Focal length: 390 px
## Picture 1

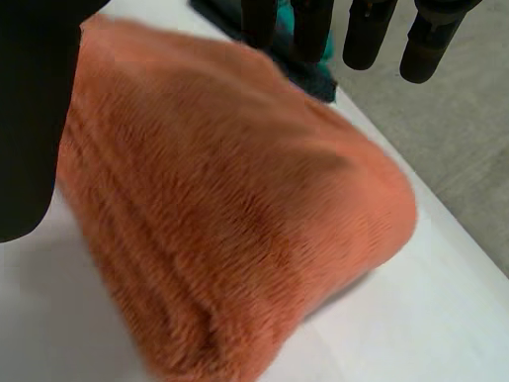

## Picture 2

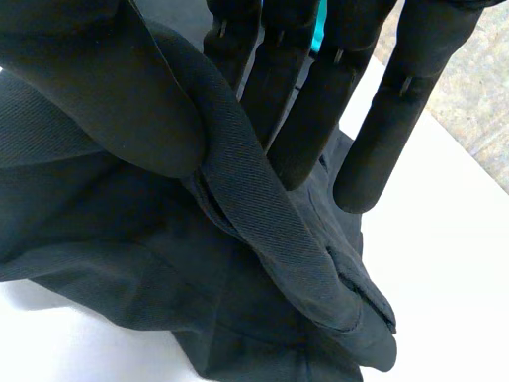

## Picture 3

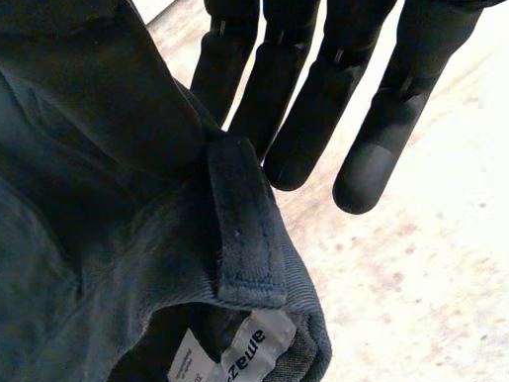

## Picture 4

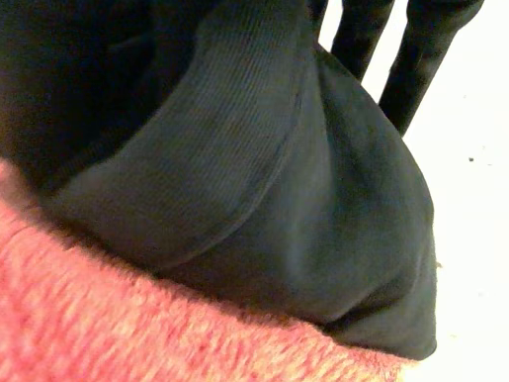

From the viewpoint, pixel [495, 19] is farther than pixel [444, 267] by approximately 0.10m.
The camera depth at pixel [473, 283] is 0.45m.
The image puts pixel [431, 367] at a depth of 0.43m.
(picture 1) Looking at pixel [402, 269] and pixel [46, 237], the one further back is pixel [402, 269].
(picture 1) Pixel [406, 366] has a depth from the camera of 0.23m.
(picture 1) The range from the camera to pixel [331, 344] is 0.20m.
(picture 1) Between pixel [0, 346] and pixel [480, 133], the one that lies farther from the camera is pixel [480, 133].
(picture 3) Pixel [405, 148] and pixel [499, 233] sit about 0.20m from each other.
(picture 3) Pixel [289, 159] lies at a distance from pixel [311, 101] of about 0.02m.
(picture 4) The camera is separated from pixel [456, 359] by 0.43m.
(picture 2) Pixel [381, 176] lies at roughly 0.13m from the camera.
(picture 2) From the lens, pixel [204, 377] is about 0.15m away.
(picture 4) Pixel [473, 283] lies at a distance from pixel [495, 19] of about 0.37m.
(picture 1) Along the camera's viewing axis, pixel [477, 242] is 0.64m out.
